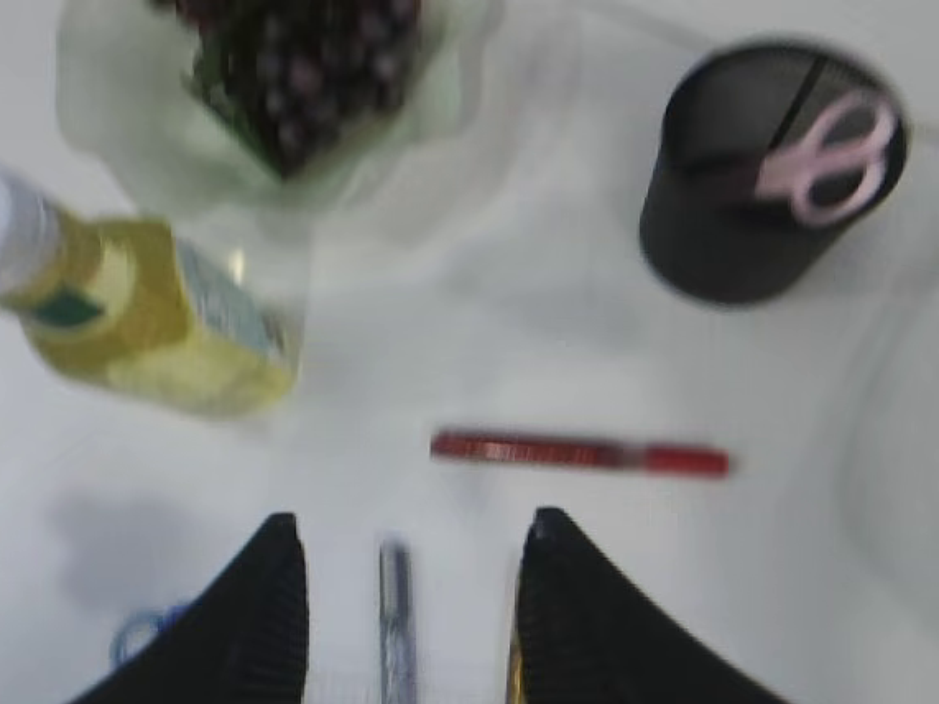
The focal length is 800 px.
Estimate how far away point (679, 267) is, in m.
0.35
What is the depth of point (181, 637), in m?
0.08
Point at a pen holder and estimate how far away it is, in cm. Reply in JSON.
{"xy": [762, 176], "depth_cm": 32.5}
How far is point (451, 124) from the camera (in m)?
0.43
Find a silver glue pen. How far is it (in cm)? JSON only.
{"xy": [395, 658], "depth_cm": 35.4}
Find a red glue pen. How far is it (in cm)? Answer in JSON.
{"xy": [578, 453], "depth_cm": 36.4}
